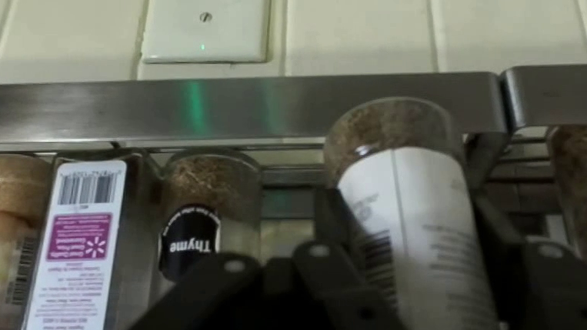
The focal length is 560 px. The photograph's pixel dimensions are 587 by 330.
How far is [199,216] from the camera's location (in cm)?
21.9

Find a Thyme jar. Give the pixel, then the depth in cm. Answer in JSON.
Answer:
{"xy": [215, 196], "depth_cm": 22.6}

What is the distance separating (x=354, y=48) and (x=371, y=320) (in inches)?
9.31

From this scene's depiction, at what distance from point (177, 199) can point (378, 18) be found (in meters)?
0.16

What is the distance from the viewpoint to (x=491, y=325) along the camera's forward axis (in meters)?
0.13

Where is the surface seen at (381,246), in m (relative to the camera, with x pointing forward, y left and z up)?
(0.139, -0.022, -0.020)

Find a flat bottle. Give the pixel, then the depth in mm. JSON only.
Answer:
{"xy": [68, 249], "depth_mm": 215}

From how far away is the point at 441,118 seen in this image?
6.38 inches

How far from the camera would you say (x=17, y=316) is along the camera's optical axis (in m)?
0.22

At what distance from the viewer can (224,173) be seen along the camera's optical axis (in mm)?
230

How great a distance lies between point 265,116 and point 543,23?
0.20 metres

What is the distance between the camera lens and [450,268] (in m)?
0.13

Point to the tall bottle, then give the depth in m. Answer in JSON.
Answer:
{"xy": [427, 218], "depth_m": 0.141}

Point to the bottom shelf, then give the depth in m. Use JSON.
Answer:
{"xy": [168, 111], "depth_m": 0.200}

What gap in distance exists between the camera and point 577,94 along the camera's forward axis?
0.634ft

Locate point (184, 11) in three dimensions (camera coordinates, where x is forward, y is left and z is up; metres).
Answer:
(0.325, 0.063, 0.088)

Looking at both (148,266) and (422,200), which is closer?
(422,200)

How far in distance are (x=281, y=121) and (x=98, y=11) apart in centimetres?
19.2

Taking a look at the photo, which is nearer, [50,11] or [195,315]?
[195,315]

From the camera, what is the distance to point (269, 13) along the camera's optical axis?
1.068ft

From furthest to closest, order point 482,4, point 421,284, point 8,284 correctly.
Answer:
1. point 482,4
2. point 8,284
3. point 421,284
